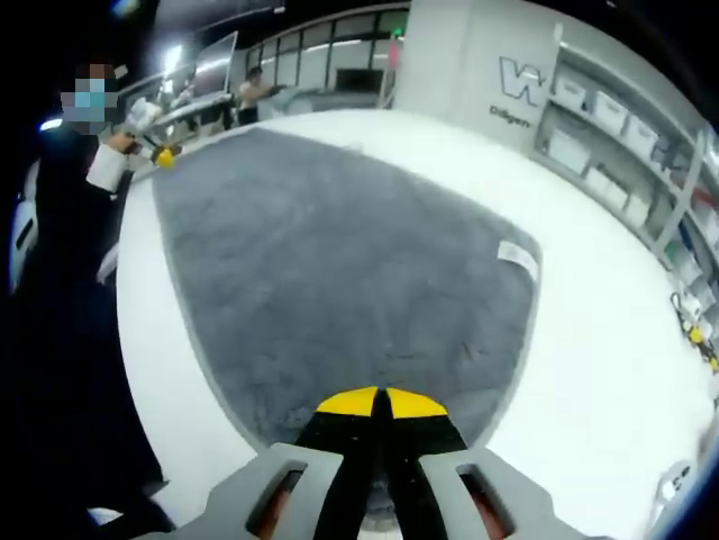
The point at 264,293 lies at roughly fifteen centimetres from the camera.
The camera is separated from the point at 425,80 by one hundred ninety centimetres.
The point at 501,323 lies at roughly fifteen centimetres from the camera.
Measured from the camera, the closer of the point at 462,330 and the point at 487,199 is the point at 462,330.
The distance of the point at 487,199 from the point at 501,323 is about twenty-two centimetres.
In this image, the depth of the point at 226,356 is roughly eleven centimetres.
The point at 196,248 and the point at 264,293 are ten centimetres apart.
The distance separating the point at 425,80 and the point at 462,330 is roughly two hundred eighty-nine centimetres.
